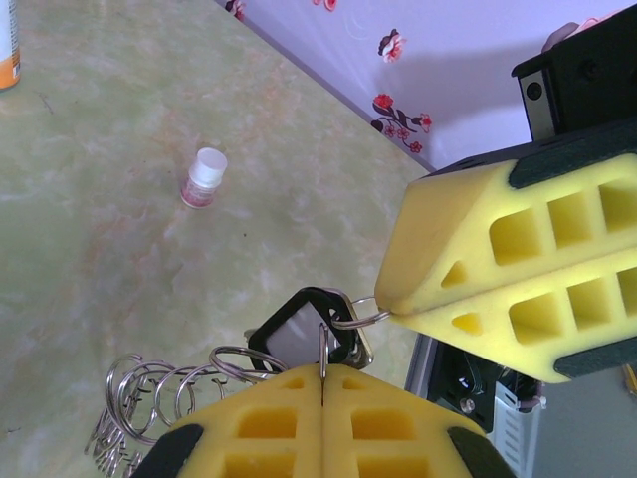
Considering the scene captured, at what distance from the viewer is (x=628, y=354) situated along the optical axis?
8.5cm

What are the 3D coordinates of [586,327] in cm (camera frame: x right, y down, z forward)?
(5.9, 1.9, 8.5)

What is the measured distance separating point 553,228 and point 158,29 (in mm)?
533

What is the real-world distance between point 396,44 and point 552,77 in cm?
53.0

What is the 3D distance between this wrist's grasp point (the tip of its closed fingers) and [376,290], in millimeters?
22

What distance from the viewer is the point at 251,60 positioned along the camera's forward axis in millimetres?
552

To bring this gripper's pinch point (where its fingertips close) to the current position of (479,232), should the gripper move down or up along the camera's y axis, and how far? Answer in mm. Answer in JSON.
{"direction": "up", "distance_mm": 31}

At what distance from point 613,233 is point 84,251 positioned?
303 millimetres

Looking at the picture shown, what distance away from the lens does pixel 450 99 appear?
604mm

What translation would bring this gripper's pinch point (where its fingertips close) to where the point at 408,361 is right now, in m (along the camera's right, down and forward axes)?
(0.085, 0.088, 0.277)

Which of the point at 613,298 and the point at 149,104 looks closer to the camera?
the point at 613,298

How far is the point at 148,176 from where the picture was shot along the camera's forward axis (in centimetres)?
34.5

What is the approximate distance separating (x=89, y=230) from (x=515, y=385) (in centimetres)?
44.7

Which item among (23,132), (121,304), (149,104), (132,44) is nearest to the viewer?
(121,304)

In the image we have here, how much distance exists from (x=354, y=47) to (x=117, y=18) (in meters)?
0.337

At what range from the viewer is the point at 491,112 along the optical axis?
593mm

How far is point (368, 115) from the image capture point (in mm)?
668

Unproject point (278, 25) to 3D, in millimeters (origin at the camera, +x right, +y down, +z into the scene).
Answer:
(-67, -352, 642)

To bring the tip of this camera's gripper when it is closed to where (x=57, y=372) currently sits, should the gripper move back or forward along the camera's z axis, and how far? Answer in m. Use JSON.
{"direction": "forward", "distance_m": 0.133}

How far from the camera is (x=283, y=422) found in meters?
0.072

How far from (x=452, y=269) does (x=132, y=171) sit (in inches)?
12.78

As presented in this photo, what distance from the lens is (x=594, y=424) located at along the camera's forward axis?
1.517 ft

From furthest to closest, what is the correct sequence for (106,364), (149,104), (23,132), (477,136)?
(477,136) → (149,104) → (23,132) → (106,364)

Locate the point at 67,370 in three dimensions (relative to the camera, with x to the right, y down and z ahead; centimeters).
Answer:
(-15.0, 7.9, 23.2)

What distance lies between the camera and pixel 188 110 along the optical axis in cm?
42.2

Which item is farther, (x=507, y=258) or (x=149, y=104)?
(x=149, y=104)

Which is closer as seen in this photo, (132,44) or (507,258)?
(507,258)
